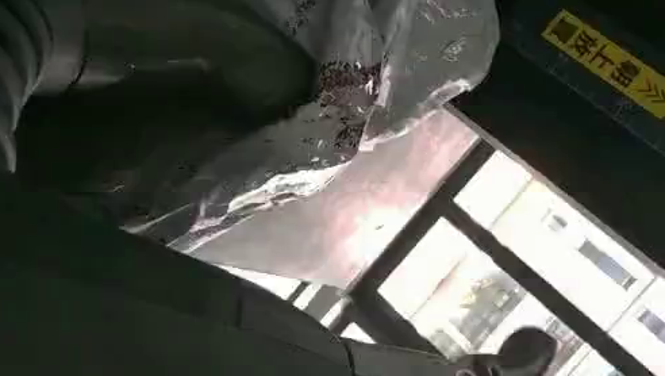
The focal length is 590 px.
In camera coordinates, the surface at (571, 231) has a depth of 102.3 inches.
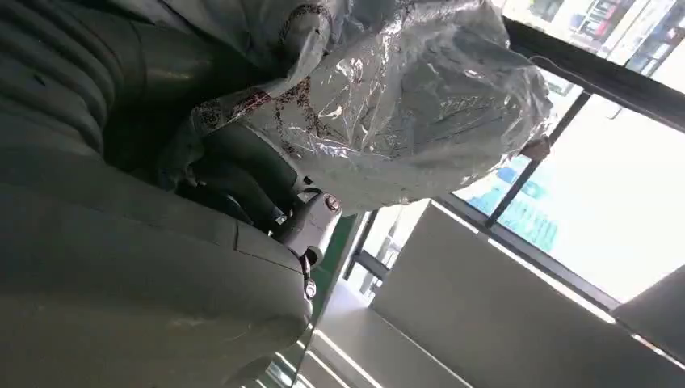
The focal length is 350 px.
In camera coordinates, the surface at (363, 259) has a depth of 144.2 inches.
